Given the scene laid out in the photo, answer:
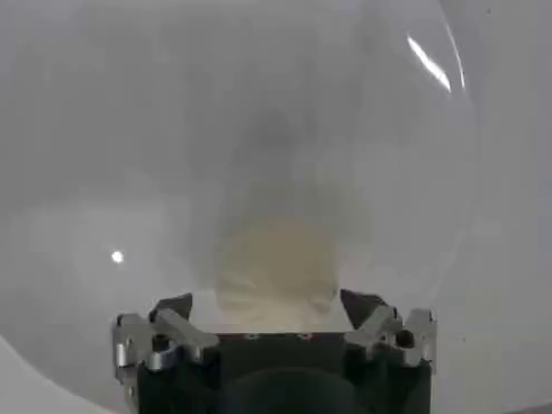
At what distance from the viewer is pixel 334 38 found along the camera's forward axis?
0.225 metres

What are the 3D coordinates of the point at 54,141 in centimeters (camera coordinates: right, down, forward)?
(-12.0, -3.6, 19.0)

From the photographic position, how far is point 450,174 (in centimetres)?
26.1

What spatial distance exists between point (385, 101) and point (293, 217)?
0.095 metres

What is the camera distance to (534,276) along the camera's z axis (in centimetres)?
30.6

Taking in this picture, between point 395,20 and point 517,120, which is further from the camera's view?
point 517,120

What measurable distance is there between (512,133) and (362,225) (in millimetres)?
135

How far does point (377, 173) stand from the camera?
24.8 cm

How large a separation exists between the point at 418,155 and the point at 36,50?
235 mm

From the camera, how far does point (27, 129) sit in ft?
0.607

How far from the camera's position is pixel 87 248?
0.203 meters

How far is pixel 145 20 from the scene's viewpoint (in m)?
0.194

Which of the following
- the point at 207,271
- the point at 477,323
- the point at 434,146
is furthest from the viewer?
the point at 477,323

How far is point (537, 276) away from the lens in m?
0.307

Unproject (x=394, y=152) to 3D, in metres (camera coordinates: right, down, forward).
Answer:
(0.077, -0.036, 0.248)

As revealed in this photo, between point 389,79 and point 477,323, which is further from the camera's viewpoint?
point 477,323

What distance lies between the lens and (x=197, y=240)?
0.221m

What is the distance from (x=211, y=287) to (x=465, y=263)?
191 millimetres

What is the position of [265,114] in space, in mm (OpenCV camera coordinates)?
(-7, -56, 222)

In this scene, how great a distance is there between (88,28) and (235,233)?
138 millimetres

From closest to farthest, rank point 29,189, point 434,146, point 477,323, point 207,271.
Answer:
point 29,189
point 207,271
point 434,146
point 477,323

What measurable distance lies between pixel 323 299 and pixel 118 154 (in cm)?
15.8

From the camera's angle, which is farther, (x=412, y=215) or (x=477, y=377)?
(x=477, y=377)
